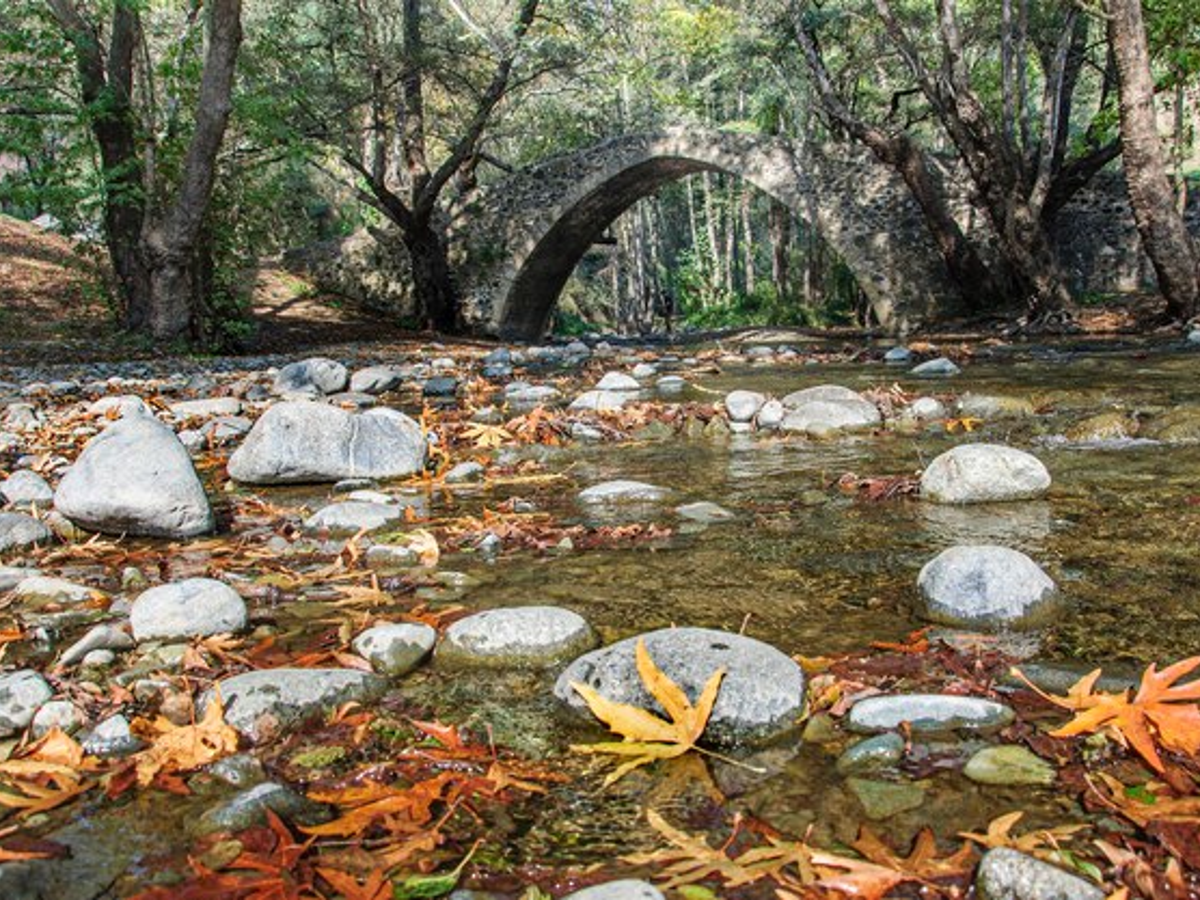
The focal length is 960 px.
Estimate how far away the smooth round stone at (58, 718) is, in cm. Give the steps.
Endpoints: (30, 724), (88, 718)
True size ≈ 11.2 cm
Size in pixels = √((88 − 30)² + (724 − 718)²) = 58 px
Depth = focal length × true size ÷ size in pixels = 960 × 11.2 ÷ 58 = 185.4 cm
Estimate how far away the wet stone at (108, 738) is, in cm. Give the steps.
Endpoints: (86, 753), (131, 725)
True size ≈ 9.8 cm
Size in pixels = √((131 − 86)² + (753 − 725)²) = 53 px
Depth = focal length × true size ÷ size in pixels = 960 × 9.8 ÷ 53 = 177.5 cm
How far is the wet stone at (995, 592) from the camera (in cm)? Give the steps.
Endpoints: (915, 588), (1058, 589)
True size ≈ 35.2 cm
Size in pixels = √((1058 − 915)² + (589 − 588)²) = 143 px
Depth = focal length × true size ÷ size in pixels = 960 × 35.2 ÷ 143 = 236.3 cm
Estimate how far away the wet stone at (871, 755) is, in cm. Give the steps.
Endpoints: (839, 757), (906, 750)
True size ≈ 11.8 cm
Size in pixels = √((906 − 839)² + (757 − 750)²) = 67 px
Depth = focal length × true size ÷ size in pixels = 960 × 11.8 ÷ 67 = 169.1 cm
